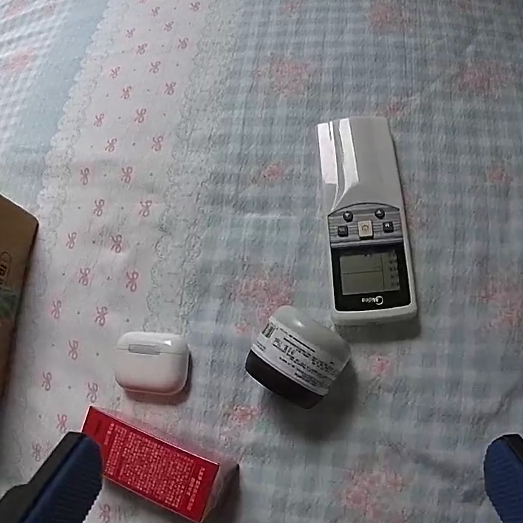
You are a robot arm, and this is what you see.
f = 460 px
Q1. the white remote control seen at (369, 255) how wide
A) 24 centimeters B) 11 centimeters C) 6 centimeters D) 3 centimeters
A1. C

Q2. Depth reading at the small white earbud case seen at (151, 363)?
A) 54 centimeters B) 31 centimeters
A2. B

